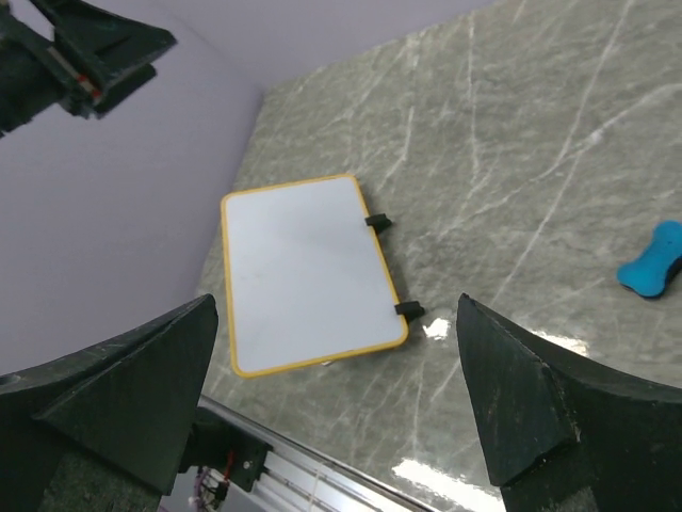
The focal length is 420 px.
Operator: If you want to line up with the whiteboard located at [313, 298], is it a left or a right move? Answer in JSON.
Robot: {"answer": "left"}
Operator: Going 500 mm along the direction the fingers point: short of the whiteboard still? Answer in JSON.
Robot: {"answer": false}
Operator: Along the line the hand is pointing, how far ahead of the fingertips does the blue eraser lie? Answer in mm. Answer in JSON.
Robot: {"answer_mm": 143}
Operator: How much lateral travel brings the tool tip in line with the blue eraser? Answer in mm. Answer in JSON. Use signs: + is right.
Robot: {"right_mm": 271}
